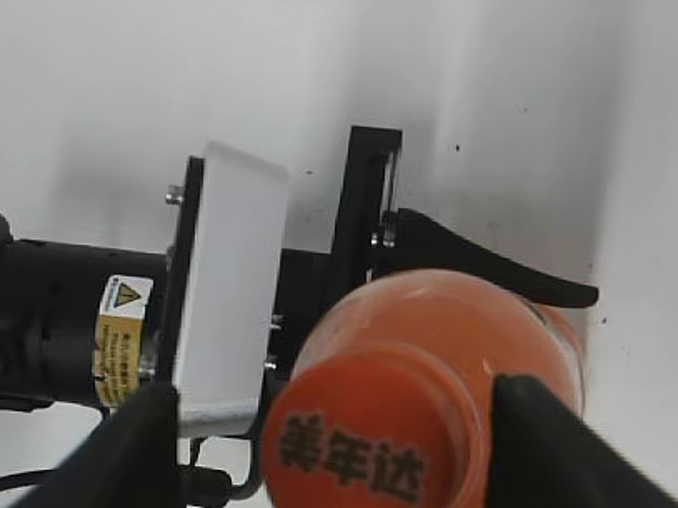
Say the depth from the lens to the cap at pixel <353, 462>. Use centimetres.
11.3 cm.
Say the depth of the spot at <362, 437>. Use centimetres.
11.3 cm.
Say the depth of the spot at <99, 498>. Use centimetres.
8.5 cm.
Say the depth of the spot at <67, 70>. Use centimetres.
41.0 cm.
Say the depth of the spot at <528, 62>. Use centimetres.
34.0 cm.
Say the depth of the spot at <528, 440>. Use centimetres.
9.9 cm.
